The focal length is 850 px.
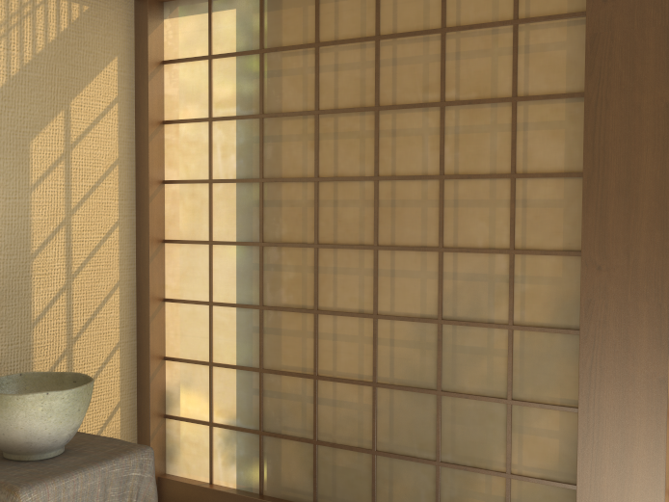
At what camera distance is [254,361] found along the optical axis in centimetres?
340

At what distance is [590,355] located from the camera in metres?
2.62

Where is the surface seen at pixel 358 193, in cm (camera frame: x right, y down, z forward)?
(9, -21, 312)

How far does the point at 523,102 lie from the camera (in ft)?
9.15

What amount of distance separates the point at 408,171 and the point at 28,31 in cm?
146

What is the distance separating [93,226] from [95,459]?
3.56 feet

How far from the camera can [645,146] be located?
2.51m

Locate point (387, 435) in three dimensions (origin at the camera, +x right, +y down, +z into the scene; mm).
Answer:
(190, 671, 3098)

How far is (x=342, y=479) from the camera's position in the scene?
126 inches

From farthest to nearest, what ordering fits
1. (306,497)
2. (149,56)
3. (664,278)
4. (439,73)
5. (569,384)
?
(149,56), (306,497), (439,73), (569,384), (664,278)

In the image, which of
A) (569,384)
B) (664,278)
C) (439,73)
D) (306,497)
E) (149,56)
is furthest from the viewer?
(149,56)

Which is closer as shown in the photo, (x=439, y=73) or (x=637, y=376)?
(x=637, y=376)

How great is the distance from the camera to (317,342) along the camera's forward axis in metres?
3.24

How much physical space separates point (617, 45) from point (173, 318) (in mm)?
2059

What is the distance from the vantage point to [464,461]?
2.95 metres

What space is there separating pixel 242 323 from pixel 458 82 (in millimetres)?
1277

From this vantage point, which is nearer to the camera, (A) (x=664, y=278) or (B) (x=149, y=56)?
(A) (x=664, y=278)

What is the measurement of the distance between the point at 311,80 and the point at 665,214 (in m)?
1.38

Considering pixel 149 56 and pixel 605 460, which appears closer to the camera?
pixel 605 460

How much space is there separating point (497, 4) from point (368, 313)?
1.16 m

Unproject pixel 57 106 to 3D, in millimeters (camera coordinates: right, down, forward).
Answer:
(-1041, -543, 3206)

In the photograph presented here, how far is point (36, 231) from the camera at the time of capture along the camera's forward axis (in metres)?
3.14

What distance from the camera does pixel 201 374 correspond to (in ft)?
11.6
